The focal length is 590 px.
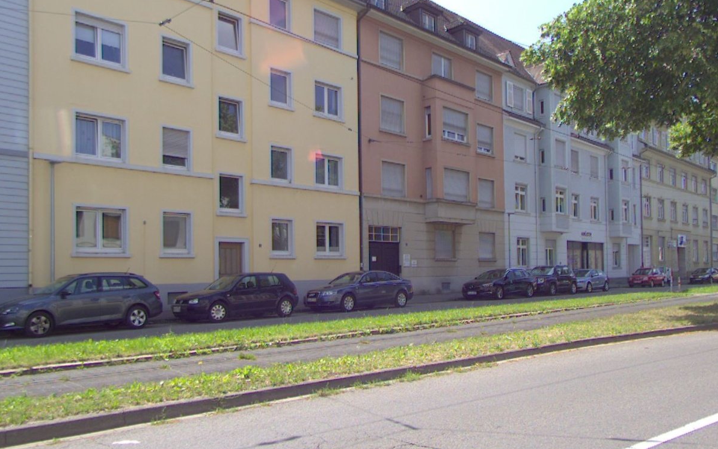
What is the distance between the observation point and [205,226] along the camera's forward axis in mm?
22218

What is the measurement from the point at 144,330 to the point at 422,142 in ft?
76.8

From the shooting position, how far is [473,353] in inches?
336

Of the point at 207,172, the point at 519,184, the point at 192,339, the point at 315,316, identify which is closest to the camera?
the point at 192,339

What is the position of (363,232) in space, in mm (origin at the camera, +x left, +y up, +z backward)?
(-213, -392, -28326)

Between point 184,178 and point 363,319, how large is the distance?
35.7ft

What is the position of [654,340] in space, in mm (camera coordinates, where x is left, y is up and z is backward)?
(-4912, -1863, -9858)

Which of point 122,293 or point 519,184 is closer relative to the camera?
point 122,293

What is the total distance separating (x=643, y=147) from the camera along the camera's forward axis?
55778 mm

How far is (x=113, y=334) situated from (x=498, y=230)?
30.1m

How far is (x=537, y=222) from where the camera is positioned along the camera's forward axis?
40.8 metres

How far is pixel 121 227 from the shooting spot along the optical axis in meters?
20.0

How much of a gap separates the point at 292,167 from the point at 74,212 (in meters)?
9.08

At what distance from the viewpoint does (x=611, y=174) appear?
48888 millimetres

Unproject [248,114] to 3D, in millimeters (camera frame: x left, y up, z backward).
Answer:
(4453, 4250, -23996)

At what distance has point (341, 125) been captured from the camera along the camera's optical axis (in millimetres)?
27645

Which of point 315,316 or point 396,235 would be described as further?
point 396,235

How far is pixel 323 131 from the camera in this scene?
26.8 metres

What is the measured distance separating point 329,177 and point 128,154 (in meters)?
9.30

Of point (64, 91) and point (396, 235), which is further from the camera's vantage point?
point (396, 235)

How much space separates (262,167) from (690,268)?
4604 cm

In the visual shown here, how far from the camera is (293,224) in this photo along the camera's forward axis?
2530cm

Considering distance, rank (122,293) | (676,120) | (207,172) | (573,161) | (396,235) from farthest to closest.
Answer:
(573,161)
(396,235)
(676,120)
(207,172)
(122,293)
